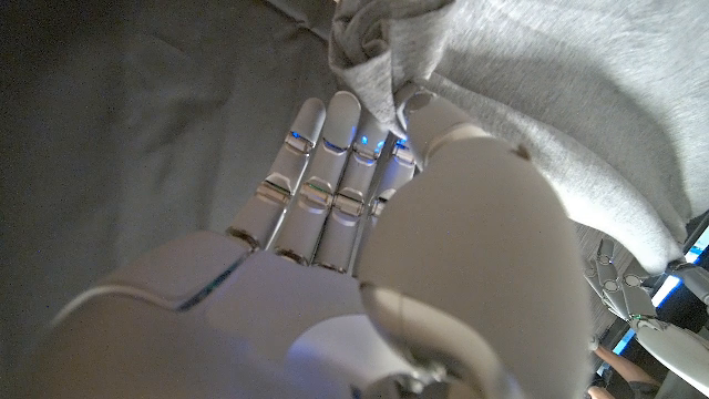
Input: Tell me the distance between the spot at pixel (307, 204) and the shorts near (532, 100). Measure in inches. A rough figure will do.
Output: 6 in
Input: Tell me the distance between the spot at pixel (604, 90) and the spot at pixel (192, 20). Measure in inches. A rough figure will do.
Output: 16 in
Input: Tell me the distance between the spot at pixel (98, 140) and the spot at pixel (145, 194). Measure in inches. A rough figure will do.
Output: 3 in
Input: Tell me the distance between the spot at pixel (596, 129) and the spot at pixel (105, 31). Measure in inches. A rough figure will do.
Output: 18 in
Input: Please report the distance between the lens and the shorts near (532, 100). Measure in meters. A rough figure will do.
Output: 0.15 m
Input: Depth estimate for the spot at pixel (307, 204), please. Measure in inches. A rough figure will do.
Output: 5 in
